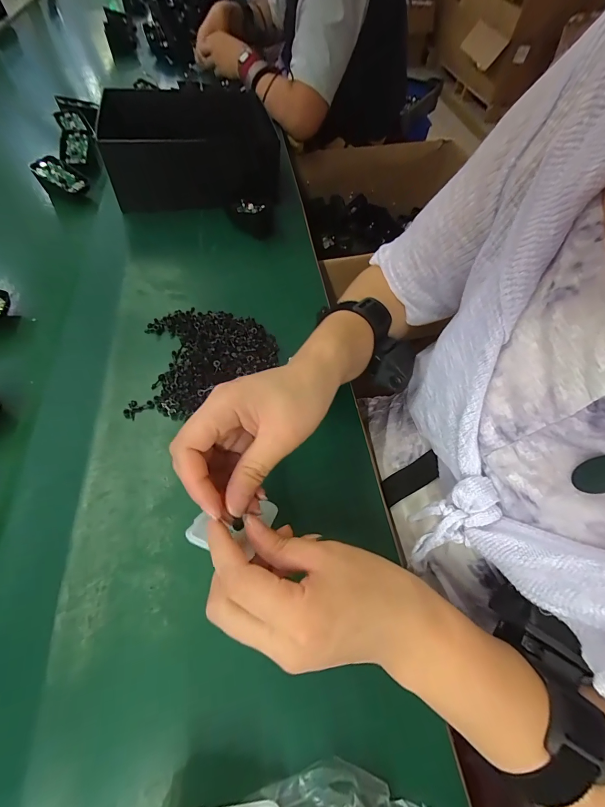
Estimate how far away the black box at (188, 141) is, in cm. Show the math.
Edge pixels: (98, 147), (280, 147)
Actual size ≈ 27.9 cm
Size in pixels = 280 - 98 = 182 px
Focal length ≈ 340 px
Depth = focal length × actual size / size in pixels = 340 × 27.9 / 182 = 52.1 cm
